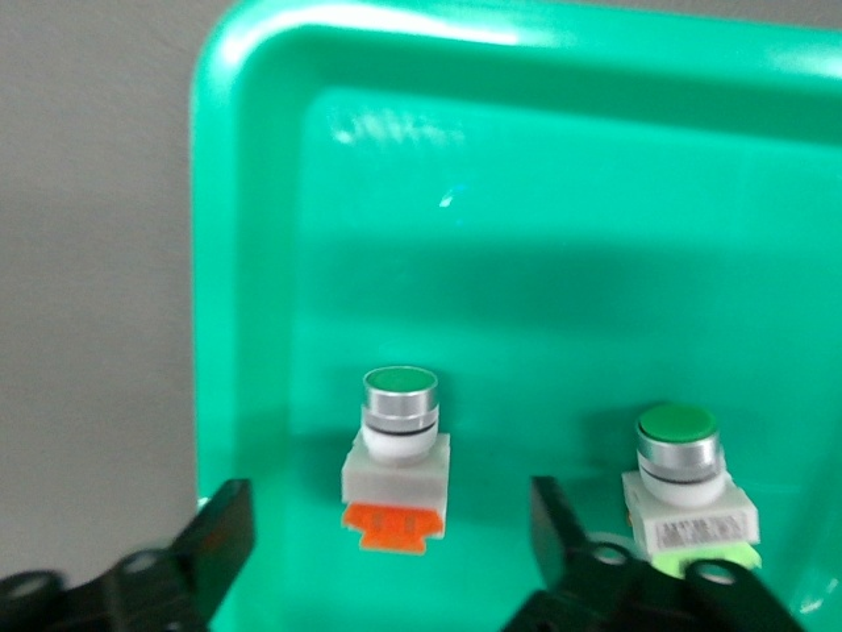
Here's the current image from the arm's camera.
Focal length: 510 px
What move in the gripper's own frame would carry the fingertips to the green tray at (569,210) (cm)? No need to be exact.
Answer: right by 6cm, up by 10cm and forward by 2cm
